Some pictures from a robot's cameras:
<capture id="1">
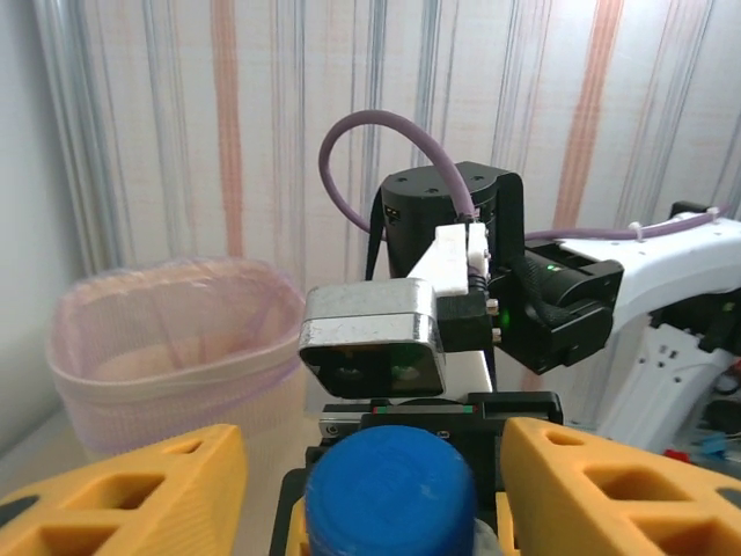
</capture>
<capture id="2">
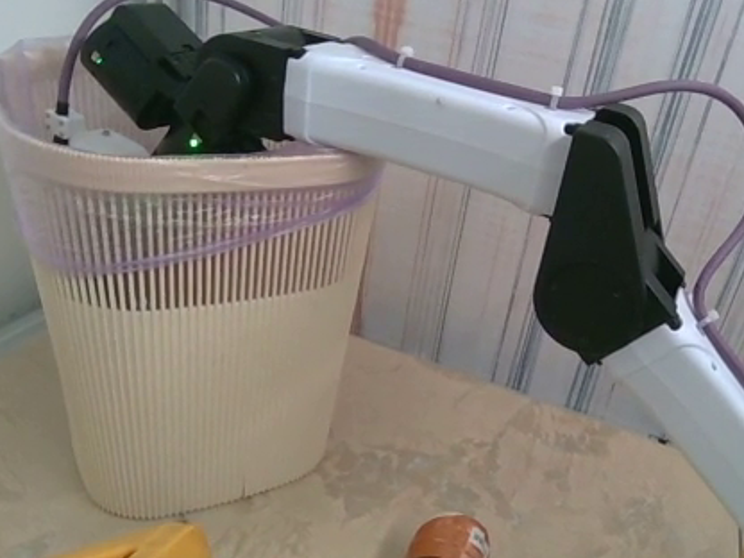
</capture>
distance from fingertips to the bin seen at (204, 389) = 43 centimetres
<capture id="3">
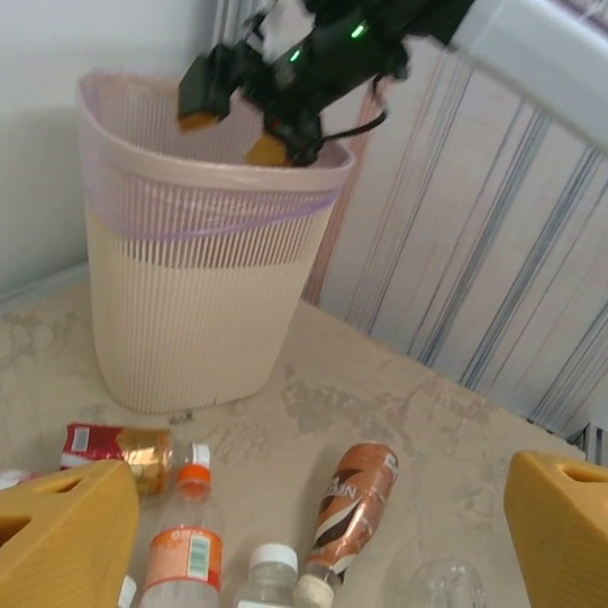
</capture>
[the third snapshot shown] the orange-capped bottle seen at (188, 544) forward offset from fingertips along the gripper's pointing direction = 19 centimetres
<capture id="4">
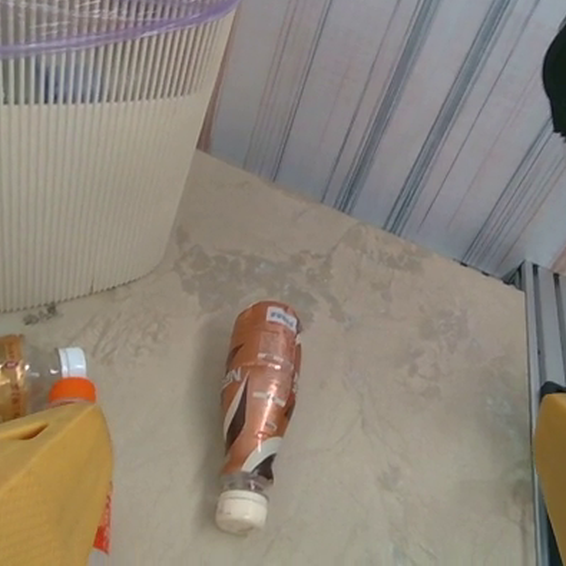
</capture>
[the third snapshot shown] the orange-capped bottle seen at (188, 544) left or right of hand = left
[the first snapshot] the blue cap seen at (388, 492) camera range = 9 centimetres
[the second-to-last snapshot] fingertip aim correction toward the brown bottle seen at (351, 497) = 3 centimetres to the right; 30 centimetres down
